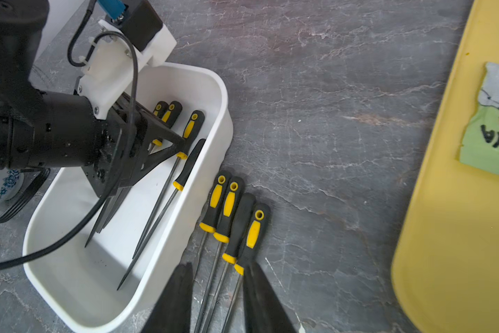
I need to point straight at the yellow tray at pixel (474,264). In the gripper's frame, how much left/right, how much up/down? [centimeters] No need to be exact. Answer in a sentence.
To line the gripper up with the yellow tray at pixel (474,264) in its own frame, it should move 18 cm right and 6 cm down.
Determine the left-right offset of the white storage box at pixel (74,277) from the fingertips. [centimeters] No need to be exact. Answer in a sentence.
Relative to the jaws, the side-to-side position of the white storage box at pixel (74,277) is 15 cm left.
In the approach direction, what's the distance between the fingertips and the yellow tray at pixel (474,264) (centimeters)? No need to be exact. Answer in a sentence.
Ignoring sideways offset, the yellow tray at pixel (474,264) is ahead of the fingertips along the gripper's pointing direction by 5 cm.
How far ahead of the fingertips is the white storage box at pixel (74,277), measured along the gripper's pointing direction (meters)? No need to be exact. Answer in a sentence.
Along the tool axis, the white storage box at pixel (74,277) sits beyond the tool tip by 0.09 m.
